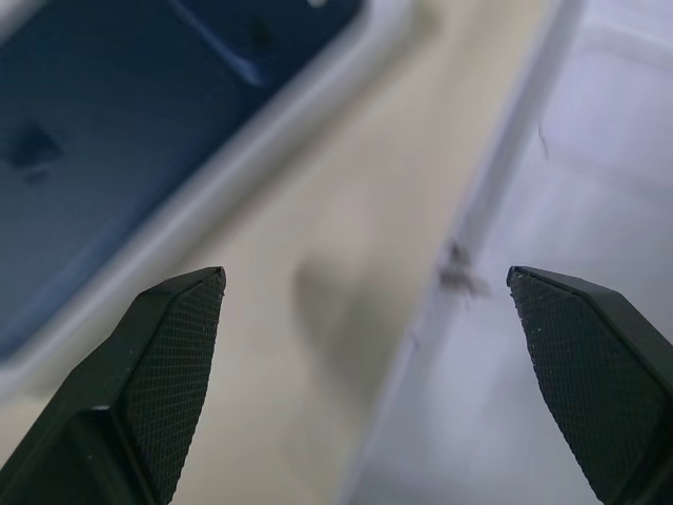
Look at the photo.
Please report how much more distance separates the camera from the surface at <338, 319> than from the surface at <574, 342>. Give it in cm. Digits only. 4.5
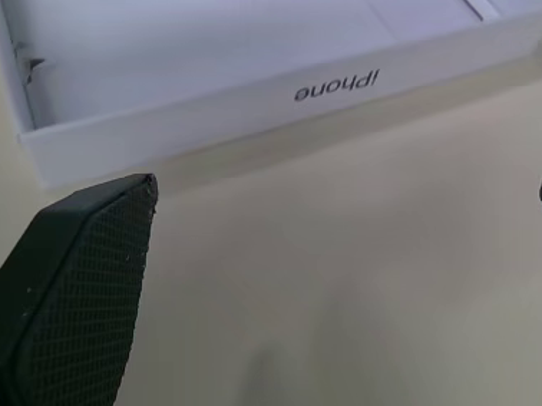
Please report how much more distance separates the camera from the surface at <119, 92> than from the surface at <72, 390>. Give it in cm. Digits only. 10.2
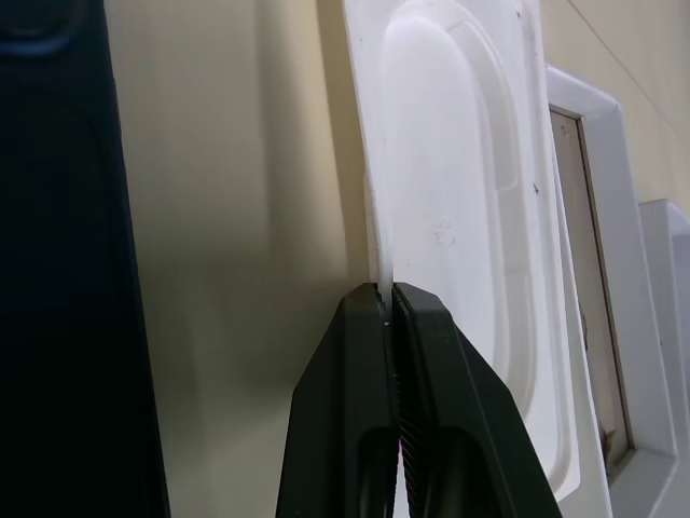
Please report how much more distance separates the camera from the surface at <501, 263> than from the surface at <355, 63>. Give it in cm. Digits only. 3.6
